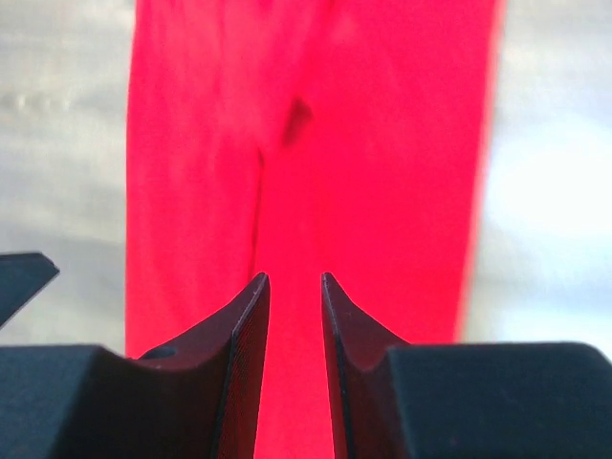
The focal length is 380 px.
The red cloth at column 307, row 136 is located 11cm from the end effector's fingertips.
